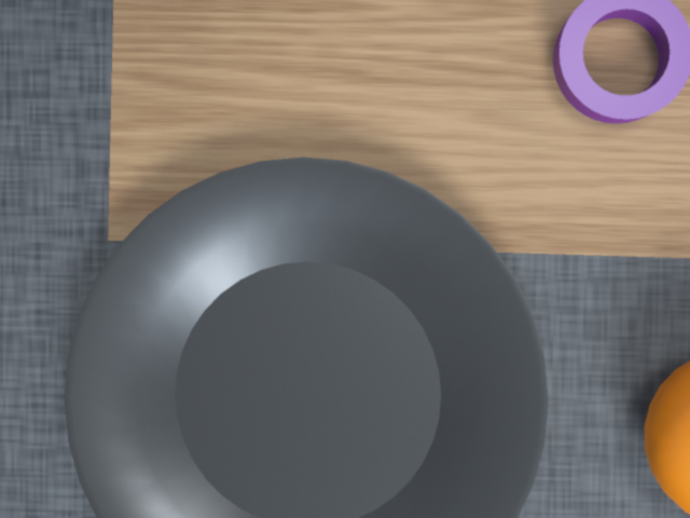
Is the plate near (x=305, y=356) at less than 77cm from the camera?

Yes

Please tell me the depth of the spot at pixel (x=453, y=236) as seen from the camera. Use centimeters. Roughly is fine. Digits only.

43

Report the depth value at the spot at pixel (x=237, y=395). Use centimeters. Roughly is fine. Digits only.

44

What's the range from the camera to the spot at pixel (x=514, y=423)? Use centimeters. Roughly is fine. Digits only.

43

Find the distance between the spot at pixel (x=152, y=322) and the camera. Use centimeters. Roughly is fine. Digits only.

44

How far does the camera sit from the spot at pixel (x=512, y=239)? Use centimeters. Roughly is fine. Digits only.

44

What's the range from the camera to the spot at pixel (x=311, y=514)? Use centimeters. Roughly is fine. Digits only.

44

